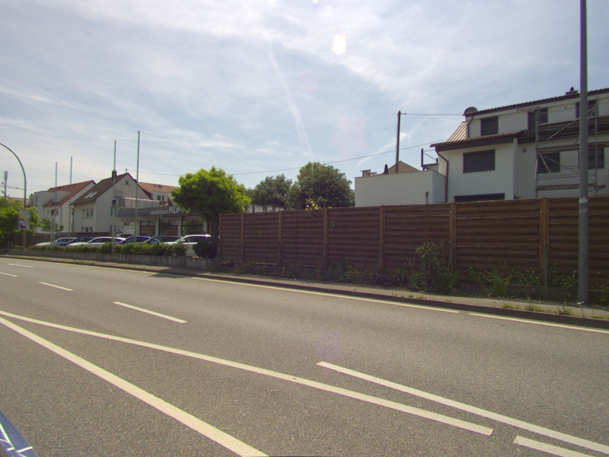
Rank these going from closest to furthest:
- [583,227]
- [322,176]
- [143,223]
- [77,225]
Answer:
[583,227] < [143,223] < [322,176] < [77,225]

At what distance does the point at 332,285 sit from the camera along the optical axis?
10.1m

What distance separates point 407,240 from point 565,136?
15851mm

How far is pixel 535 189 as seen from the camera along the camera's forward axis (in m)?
22.3

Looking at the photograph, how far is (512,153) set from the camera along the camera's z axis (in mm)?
21303

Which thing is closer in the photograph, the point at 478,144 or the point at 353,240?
the point at 353,240

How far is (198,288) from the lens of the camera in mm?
10421

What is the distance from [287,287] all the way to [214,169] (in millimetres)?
8101

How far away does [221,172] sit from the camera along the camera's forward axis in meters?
16.8

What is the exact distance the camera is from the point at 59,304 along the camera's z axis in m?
8.19

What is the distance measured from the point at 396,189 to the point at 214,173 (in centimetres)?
1119

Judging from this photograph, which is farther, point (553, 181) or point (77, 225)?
point (77, 225)

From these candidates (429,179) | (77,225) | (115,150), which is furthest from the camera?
(77,225)

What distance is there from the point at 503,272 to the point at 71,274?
15.9m

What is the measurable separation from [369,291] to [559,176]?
60.6 feet

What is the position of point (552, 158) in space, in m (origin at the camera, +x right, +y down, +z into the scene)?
(14.12, -3.86, 21.95)

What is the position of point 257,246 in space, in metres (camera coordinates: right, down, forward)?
(-1.69, 0.63, 13.46)

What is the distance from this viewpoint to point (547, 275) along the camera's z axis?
8008mm

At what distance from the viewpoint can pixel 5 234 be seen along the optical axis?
3696cm

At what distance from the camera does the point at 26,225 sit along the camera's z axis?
32795mm

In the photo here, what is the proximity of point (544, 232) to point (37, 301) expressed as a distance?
36.9ft

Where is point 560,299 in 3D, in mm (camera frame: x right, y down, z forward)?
(5039, 1359, 7616)

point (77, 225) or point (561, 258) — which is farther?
point (77, 225)
